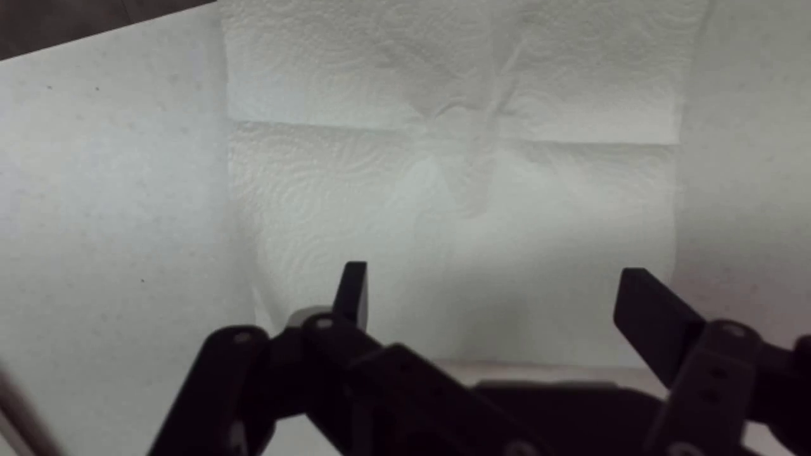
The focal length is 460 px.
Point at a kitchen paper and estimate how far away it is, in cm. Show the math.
Location: (559, 68)
Edge pixels: (228, 71), (685, 71)
Apparent span = 685 - 228 = 457 px
True span ≈ 22.3 cm
Distance from the camera = focal length * true span / apparent span = 460 * 22.3 / 457 = 22.4 cm
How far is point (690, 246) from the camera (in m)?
0.259
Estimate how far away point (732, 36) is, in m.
0.219
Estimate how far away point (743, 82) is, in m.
0.226
